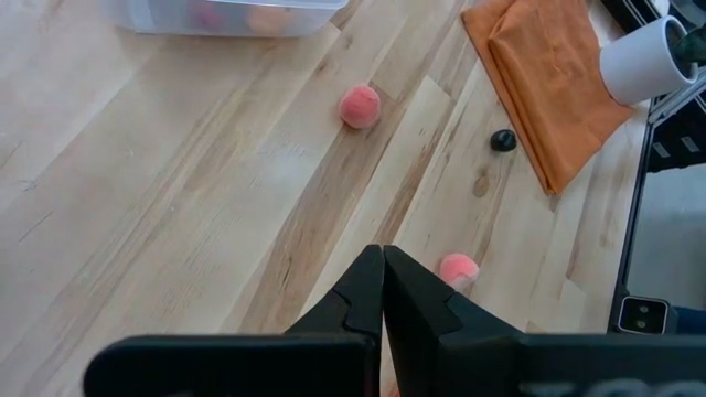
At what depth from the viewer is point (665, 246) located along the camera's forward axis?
7.785ft

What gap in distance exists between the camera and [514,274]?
36.4cm

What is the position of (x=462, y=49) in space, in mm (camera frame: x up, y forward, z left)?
(162, 375, -113)

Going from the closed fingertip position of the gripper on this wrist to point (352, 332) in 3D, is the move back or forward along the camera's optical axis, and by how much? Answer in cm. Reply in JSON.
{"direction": "back", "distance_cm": 5.2}

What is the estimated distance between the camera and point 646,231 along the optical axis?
2.28 m

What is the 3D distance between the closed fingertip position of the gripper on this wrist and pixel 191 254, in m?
0.16

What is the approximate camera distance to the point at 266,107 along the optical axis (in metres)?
0.26

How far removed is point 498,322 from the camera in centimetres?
6.2

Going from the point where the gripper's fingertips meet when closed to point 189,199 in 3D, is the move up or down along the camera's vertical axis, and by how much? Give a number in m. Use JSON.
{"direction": "up", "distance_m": 0.021}

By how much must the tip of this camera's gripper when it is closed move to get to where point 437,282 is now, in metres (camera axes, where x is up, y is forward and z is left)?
(0.001, -0.030, -0.008)

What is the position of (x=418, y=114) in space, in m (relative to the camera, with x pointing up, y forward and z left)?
(0.082, 0.333, -0.059)

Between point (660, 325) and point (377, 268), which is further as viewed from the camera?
point (660, 325)

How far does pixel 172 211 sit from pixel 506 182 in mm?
317

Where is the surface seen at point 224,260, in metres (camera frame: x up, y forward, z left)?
(-0.039, 0.235, 0.086)

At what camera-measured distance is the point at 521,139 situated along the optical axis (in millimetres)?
398

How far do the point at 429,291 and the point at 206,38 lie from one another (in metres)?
0.25

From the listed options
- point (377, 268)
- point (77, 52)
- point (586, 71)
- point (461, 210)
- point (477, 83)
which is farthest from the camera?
point (586, 71)

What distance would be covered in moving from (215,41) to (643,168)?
59.7 centimetres

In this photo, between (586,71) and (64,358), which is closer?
(64,358)

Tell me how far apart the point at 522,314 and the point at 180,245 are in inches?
12.74

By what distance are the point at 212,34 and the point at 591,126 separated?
45.5 centimetres

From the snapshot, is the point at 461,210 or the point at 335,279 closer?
the point at 335,279

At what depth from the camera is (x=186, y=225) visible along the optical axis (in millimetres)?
228

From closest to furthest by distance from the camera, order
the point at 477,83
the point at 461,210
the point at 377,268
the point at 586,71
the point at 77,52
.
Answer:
the point at 377,268 < the point at 77,52 < the point at 461,210 < the point at 477,83 < the point at 586,71

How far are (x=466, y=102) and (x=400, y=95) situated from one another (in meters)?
0.08

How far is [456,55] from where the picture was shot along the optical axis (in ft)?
1.21

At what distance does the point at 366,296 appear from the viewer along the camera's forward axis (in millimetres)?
72
